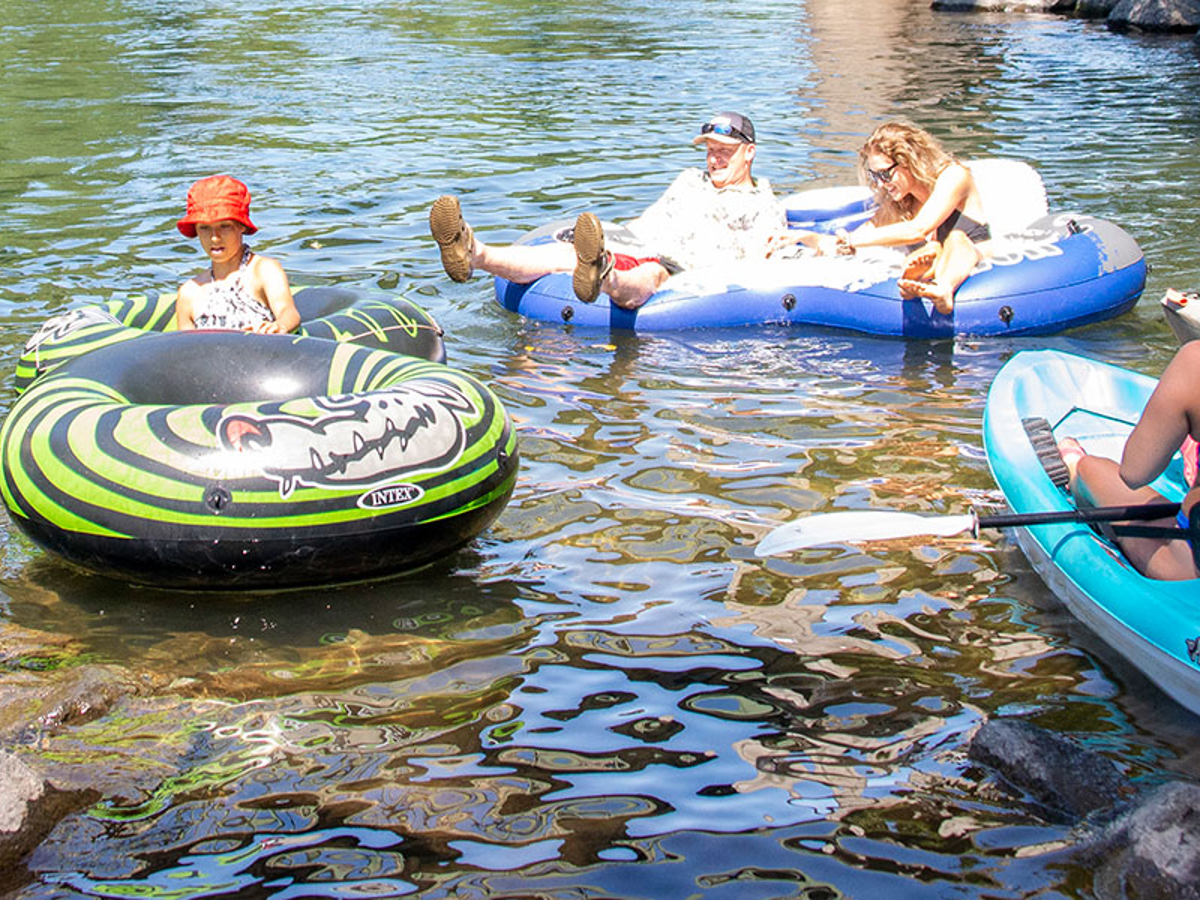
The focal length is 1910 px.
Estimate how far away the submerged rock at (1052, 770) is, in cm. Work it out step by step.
Edge pixels: (978, 727), (1118, 809)
Actual size ≈ 36.6 cm
Apparent size = sqrt((1118 - 978)^2 + (809 - 727)^2) = 162 px
Depth = focal length * actual size / apparent size = 1910 * 36.6 / 162 = 431.5 cm
